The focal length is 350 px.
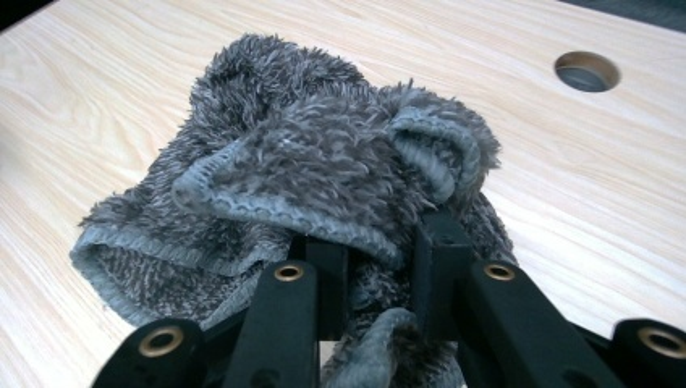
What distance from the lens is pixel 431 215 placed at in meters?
0.091

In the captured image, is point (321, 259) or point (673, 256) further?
point (673, 256)

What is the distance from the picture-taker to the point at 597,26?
1.043ft

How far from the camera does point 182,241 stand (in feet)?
0.392

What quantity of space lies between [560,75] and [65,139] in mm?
436

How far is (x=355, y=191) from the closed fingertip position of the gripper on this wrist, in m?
0.026

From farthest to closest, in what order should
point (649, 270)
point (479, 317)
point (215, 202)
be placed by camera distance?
point (649, 270) > point (215, 202) > point (479, 317)

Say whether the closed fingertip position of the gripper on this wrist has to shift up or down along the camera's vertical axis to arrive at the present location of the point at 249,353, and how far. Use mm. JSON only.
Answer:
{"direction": "down", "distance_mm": 17}

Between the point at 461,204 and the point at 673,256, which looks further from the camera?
the point at 673,256

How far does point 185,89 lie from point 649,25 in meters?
0.424

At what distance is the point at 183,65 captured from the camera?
34.3cm

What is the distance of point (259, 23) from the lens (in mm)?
365

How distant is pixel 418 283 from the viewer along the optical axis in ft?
0.283

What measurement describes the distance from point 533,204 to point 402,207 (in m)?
0.184

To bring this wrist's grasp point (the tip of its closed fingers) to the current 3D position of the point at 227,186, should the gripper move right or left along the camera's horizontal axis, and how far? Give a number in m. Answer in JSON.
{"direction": "left", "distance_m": 0.038}

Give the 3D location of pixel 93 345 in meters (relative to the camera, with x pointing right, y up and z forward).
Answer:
(-0.155, -0.094, 0.216)

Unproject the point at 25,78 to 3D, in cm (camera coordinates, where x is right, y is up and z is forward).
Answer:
(-32.4, 11.8, 35.7)

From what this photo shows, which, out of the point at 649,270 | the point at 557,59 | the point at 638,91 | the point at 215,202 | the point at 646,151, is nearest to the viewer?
the point at 215,202

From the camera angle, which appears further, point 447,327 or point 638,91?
point 638,91

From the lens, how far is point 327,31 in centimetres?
34.8

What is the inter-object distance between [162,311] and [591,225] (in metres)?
0.248

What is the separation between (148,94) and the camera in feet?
1.074

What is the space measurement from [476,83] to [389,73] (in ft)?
0.244

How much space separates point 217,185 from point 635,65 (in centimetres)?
35.7

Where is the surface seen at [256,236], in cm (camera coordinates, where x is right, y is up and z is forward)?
(-2.5, -1.3, 10.4)

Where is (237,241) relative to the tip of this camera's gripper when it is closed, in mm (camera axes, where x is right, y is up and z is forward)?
(-46, -10, 11)

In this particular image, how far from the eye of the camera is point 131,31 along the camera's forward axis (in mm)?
380
